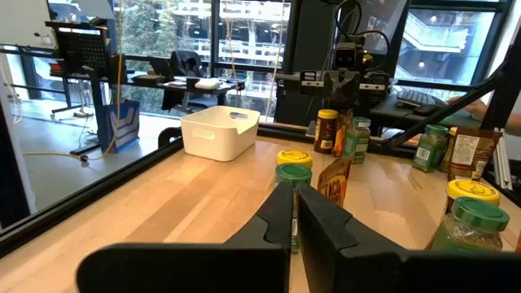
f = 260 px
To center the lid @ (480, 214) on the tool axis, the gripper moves 8 inches right and 4 inches down.
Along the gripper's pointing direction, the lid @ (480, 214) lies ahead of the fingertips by 5 inches.
